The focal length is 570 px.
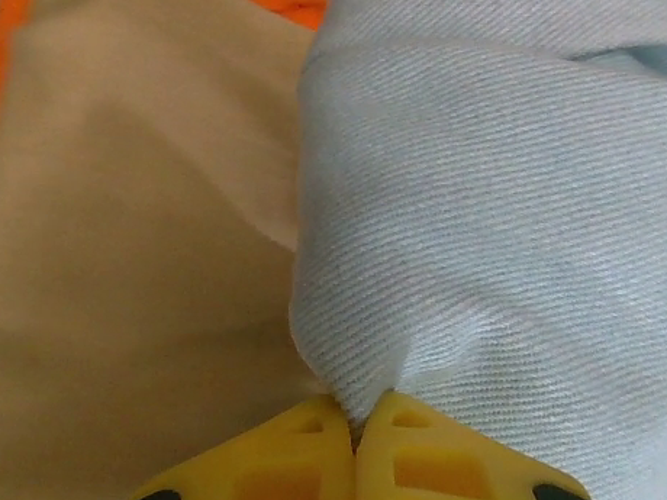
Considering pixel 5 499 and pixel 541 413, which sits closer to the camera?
pixel 541 413

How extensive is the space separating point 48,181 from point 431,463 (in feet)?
0.73

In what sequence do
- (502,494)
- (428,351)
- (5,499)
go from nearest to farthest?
(502,494)
(428,351)
(5,499)

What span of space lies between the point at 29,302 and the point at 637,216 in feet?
0.74

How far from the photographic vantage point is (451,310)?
0.294 ft

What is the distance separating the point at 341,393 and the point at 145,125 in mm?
196

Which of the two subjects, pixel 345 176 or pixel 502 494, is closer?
pixel 502 494

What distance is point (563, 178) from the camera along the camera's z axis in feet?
0.32

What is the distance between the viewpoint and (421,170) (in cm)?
9.4

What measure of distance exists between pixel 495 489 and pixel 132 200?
22.1 cm

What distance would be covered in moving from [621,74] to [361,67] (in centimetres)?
4.8

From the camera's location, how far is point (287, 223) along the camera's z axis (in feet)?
0.88

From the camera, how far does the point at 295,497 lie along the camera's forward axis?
2.92 inches

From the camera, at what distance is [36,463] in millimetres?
225

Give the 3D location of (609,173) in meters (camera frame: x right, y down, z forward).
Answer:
(0.049, -0.014, 0.098)

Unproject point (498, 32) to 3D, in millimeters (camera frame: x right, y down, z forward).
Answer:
(31, -41, 105)

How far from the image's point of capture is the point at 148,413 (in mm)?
240

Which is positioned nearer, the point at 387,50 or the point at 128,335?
the point at 387,50

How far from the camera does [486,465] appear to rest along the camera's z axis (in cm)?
6.9

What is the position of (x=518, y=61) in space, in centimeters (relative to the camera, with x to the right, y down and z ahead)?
(3.3, -3.4, 9.9)

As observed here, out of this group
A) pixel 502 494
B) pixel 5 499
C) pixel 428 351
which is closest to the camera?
pixel 502 494

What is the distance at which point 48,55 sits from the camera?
0.771 ft
